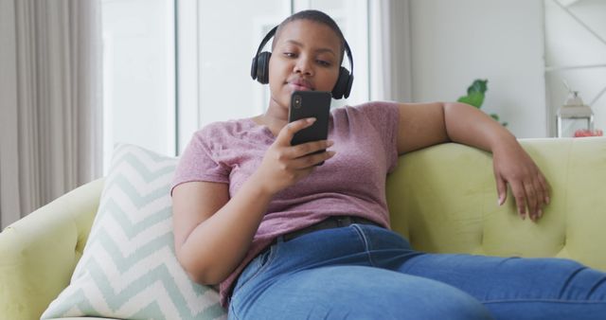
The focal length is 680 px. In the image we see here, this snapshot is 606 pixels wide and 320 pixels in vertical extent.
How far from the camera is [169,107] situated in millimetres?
3967

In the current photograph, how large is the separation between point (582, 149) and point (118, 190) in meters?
0.97

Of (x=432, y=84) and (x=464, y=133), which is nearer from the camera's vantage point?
(x=464, y=133)

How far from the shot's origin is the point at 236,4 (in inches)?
189

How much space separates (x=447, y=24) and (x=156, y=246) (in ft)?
14.3

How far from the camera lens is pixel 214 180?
4.21ft

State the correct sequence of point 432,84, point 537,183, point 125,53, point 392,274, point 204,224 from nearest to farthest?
point 392,274 → point 204,224 → point 537,183 → point 125,53 → point 432,84

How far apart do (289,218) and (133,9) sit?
3463mm

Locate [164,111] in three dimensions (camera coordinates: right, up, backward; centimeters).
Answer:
(-82, 29, -404)

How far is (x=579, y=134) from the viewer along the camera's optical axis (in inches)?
150

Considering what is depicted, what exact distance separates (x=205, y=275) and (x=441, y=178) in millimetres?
579

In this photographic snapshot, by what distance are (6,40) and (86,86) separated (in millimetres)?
401

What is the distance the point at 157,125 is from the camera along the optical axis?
13.9 ft

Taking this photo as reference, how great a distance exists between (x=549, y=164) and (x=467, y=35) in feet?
13.1

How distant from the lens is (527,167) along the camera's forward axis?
138 cm

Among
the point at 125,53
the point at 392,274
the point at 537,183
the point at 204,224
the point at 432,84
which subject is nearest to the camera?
the point at 392,274

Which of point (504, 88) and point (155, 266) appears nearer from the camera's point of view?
point (155, 266)

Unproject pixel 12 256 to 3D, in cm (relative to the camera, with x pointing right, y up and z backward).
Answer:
(-53, -18, -125)

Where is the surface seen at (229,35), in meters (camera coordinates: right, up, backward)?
(-0.51, 0.86, -4.70)

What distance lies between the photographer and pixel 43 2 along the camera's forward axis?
2.47 m

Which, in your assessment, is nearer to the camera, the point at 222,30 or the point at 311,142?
the point at 311,142

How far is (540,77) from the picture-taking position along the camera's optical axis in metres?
5.07

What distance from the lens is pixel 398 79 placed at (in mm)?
5098
